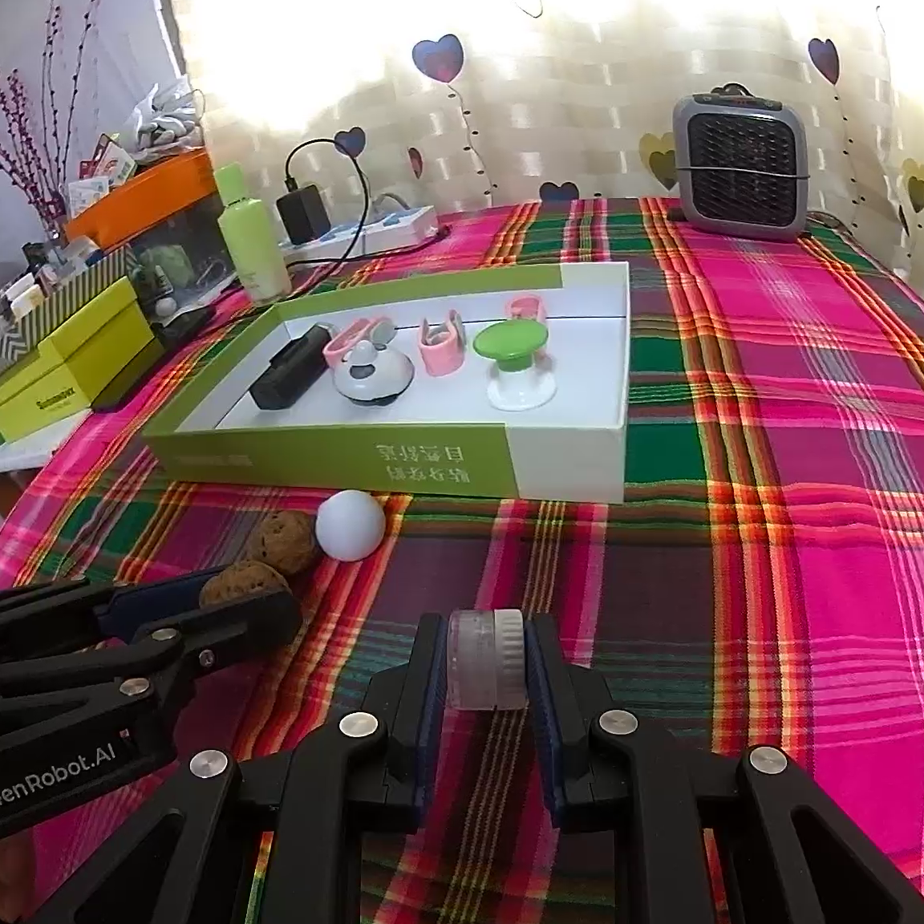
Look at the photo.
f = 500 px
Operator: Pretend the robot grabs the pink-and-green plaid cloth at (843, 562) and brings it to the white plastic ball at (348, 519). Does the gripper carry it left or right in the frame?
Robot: Left
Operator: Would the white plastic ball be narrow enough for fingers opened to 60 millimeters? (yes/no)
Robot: Yes
